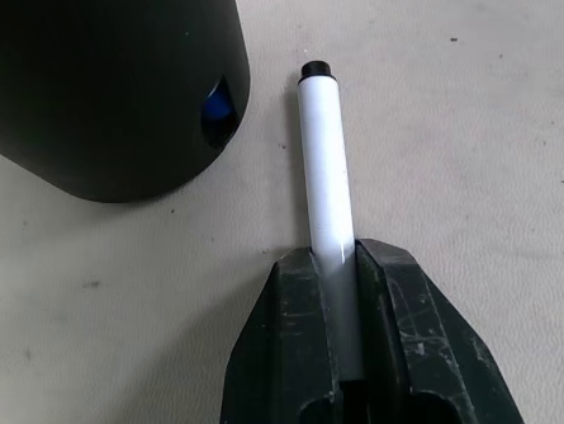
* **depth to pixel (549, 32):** 12.4 cm
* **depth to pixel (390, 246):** 9.0 cm
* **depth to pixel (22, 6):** 6.5 cm
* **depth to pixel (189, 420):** 9.4 cm
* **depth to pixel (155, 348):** 10.1 cm
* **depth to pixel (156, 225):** 11.3 cm
